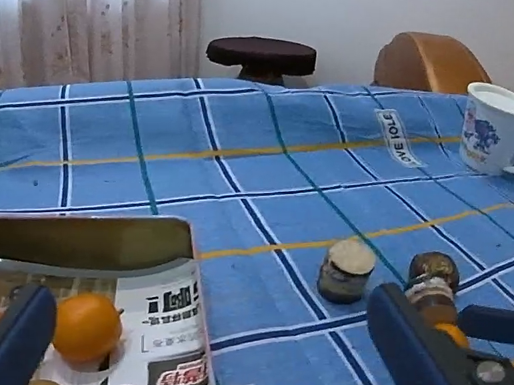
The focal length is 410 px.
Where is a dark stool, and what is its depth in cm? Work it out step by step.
Pixel: (263, 60)
Edge pixels: (206, 52), (315, 67)
Span in the image = sqrt((315 - 206)^2 + (67 - 52)^2) = 110 px
True span ≈ 58.4 cm
Distance from the camera = focal length * true span / span in the image = 410 * 58.4 / 110 = 217.7 cm
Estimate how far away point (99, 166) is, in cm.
39.3
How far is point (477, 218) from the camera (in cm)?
33.2
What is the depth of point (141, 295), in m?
0.245
